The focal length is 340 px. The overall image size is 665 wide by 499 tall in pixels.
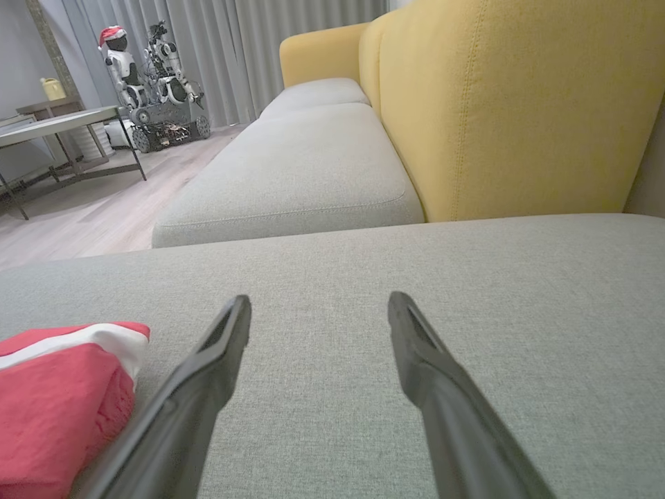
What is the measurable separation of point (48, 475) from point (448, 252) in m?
0.382

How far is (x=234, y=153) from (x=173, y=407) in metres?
0.997

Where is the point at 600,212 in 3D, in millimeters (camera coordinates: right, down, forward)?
(446, -61, 585)

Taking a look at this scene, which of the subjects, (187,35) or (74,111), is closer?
(74,111)

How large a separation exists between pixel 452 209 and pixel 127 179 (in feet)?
8.129

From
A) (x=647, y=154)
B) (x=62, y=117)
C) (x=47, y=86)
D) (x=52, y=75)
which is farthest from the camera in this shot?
(x=52, y=75)

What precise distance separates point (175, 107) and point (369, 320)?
356.9cm

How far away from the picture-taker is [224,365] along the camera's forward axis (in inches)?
3.15

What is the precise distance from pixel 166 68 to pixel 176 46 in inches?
16.94

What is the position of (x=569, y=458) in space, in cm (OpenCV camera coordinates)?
(13.6, 11.9, 18.8)

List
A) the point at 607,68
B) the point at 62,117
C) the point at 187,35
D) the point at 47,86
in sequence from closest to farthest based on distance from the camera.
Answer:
the point at 607,68 → the point at 62,117 → the point at 47,86 → the point at 187,35

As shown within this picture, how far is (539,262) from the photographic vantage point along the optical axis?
0.352 metres

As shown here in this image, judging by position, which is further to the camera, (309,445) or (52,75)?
(52,75)

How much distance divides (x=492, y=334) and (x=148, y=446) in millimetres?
269

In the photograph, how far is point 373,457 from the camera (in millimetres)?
199

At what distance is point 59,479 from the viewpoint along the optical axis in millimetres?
169

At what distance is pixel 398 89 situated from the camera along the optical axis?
980 mm

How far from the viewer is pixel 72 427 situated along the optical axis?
7.16 inches

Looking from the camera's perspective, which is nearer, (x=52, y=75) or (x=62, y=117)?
(x=62, y=117)

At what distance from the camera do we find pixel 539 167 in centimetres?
54.3

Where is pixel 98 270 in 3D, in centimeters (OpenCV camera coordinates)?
(-32.6, 2.9, 45.3)

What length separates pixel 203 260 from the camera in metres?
0.439

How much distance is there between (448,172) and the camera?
59.5cm
